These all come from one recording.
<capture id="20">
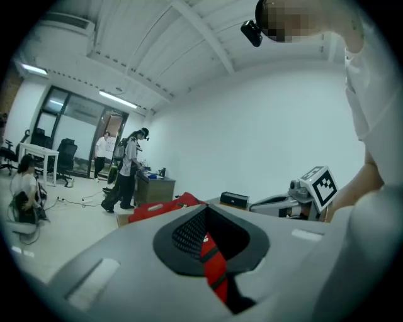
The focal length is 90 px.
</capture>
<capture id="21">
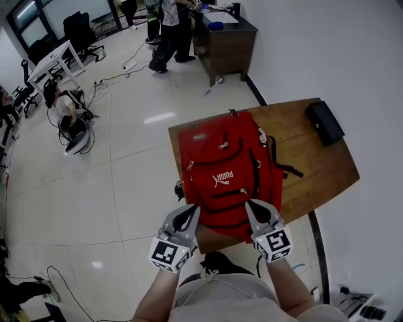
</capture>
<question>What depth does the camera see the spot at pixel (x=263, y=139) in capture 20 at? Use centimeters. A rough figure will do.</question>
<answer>around 93 cm</answer>
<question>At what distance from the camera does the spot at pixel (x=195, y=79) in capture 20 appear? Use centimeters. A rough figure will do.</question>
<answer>around 173 cm</answer>
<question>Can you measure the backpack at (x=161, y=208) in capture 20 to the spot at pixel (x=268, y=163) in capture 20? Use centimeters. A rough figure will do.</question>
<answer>around 100 cm</answer>
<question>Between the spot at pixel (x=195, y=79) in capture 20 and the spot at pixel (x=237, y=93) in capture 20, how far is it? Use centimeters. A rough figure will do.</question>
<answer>around 120 cm</answer>
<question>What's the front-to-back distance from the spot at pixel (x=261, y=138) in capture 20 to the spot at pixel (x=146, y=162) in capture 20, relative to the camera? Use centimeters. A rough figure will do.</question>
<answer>around 156 cm</answer>
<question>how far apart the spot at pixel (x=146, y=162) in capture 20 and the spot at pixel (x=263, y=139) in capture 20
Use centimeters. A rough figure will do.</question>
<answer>around 281 cm</answer>
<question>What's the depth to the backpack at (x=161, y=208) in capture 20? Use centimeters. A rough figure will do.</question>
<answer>around 31 cm</answer>
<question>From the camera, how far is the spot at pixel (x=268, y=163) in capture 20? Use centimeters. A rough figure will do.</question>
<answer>around 86 cm</answer>
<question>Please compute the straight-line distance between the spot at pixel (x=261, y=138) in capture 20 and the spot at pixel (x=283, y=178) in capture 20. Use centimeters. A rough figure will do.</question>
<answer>around 48 cm</answer>
